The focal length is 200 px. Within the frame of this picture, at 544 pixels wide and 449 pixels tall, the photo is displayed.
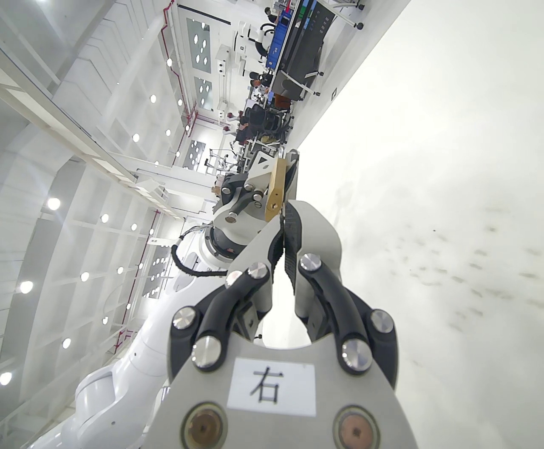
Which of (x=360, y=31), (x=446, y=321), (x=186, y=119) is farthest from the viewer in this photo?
(x=186, y=119)

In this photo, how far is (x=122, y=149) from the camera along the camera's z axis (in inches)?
171.82

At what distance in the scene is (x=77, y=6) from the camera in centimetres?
264.2

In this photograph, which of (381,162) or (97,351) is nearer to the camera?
(381,162)

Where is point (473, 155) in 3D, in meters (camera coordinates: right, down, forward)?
(0.156, -0.042, 0.148)

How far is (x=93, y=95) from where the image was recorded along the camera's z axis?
3.257 metres

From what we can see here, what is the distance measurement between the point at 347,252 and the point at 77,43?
4.865 meters

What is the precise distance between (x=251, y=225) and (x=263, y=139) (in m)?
5.371

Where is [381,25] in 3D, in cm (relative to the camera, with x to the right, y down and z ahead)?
(99.1, -165.1, 172.5)

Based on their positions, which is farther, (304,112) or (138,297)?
(138,297)

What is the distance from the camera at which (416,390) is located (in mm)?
147

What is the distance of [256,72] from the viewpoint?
4284mm

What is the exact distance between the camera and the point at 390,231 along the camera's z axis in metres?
0.214

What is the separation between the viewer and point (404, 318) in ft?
0.574

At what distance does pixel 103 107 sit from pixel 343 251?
4.929 metres

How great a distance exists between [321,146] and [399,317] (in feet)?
1.208

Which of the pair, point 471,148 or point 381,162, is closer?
point 471,148

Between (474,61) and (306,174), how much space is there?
14.59 inches

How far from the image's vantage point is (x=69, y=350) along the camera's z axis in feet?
11.907

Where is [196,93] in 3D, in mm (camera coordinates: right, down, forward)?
(-2352, -3725, 6427)

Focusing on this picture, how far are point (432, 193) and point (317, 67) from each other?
4283 mm

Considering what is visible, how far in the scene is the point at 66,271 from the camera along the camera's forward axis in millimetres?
3467

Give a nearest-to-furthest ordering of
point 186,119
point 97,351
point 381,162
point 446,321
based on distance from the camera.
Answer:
point 446,321, point 381,162, point 97,351, point 186,119
